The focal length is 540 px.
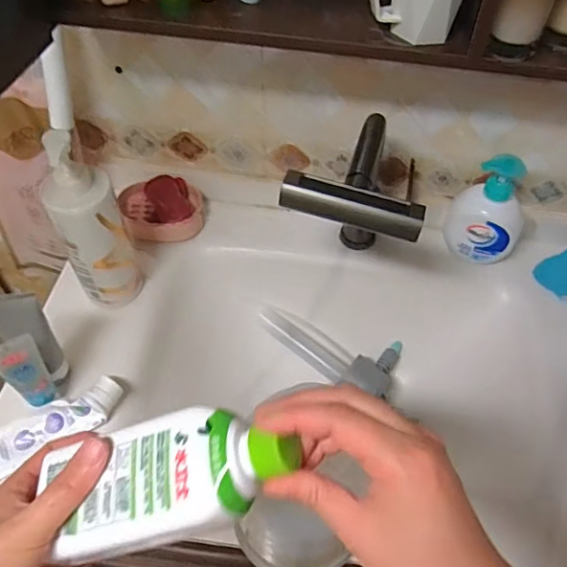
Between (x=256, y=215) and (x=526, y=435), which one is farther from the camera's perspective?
(x=256, y=215)

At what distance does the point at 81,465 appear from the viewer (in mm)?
311

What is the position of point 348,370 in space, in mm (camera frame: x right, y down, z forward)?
(93, 123, 774)

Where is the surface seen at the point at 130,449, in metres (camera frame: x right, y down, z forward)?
(-0.086, 0.094, 0.313)

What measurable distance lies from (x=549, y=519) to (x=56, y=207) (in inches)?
25.37

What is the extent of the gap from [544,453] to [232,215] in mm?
547

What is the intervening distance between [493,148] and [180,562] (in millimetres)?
847

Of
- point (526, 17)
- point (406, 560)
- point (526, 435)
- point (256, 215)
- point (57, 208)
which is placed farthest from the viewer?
point (256, 215)

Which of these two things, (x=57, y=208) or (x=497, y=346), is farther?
(x=497, y=346)

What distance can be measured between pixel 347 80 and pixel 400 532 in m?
0.56

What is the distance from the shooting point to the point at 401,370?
32.59 inches

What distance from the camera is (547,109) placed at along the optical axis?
0.67 m

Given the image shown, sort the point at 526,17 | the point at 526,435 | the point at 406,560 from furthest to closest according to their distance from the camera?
the point at 526,435, the point at 526,17, the point at 406,560

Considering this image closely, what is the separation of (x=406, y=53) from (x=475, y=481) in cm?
54.3

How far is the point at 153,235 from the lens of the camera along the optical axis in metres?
0.79

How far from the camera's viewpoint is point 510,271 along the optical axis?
0.78 meters

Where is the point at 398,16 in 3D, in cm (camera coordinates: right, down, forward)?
(11.5, -26.6, 53.5)

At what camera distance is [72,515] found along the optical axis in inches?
12.20

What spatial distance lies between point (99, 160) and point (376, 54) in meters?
0.49

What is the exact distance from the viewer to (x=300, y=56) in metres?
0.66

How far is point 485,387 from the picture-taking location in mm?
742

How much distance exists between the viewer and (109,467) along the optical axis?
31.5 centimetres
